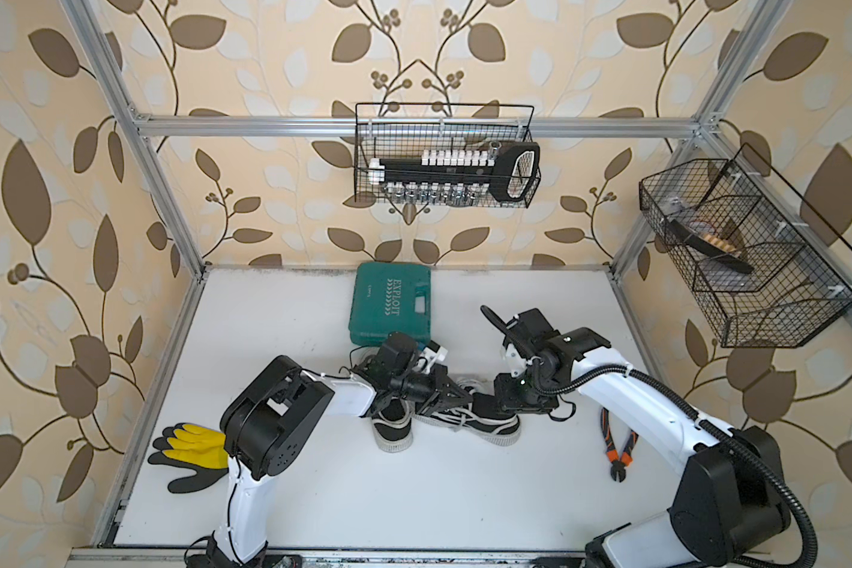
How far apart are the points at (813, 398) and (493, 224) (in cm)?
70.6
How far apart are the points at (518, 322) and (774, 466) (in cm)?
34.7
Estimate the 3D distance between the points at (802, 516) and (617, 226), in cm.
90.5
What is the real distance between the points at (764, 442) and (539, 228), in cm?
80.7
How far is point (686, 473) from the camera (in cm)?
44.8
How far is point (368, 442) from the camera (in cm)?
91.3
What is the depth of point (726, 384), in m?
0.890
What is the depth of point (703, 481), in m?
0.431
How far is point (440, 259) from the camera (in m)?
1.254
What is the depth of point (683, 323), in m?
1.019
